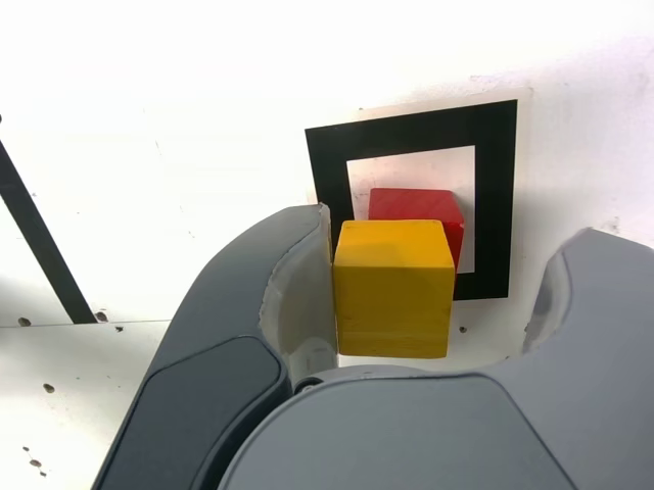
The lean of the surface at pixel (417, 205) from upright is 2°.
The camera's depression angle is 62°.
